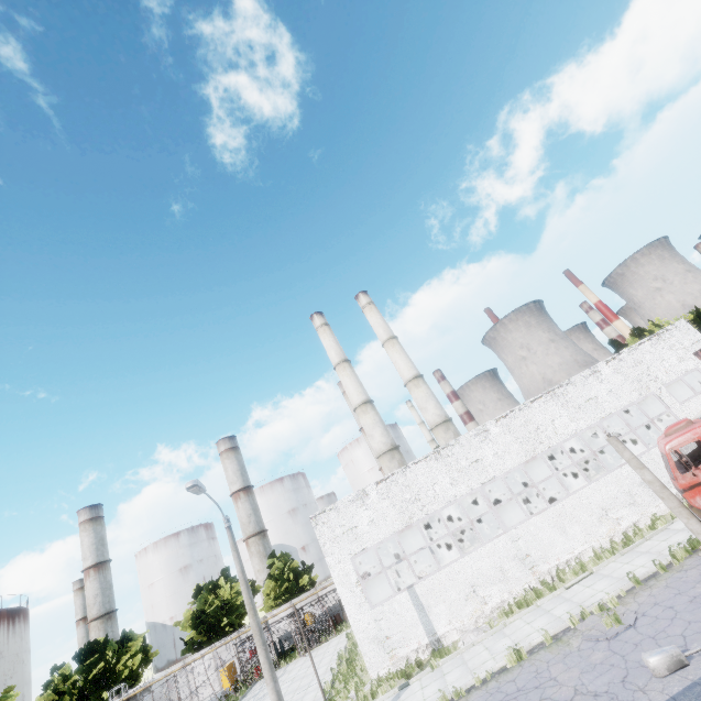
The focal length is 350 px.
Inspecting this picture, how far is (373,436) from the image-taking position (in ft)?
132

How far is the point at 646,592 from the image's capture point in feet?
40.0

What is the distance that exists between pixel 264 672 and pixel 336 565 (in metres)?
6.51

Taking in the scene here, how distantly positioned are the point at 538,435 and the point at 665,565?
7.85 m

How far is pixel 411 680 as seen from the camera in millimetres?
14775

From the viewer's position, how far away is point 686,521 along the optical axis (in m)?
13.2

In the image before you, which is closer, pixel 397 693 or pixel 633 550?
pixel 397 693

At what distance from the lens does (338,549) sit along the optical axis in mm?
18795

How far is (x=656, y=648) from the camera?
9.43 metres

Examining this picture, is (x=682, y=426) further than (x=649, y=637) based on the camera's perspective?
Yes

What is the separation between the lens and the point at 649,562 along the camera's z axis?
14.1 m

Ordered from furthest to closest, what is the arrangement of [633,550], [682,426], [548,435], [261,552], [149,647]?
[261,552] → [149,647] → [548,435] → [633,550] → [682,426]

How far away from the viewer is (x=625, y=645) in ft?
33.4

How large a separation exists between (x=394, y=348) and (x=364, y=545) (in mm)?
28575

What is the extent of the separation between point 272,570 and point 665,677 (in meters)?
39.1

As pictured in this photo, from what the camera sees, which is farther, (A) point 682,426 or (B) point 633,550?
(B) point 633,550

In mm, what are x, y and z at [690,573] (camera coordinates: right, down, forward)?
(11522, 7598, 11896)

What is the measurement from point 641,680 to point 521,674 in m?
4.04

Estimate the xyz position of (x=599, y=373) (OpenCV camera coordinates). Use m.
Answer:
(15.26, 1.48, 21.58)

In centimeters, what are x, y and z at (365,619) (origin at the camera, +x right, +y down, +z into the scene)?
(78, 1332, 1735)

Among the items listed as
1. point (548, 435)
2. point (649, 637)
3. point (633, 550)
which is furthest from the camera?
point (548, 435)

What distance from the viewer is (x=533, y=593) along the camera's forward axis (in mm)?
16299

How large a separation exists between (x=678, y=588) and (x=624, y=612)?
1.86m
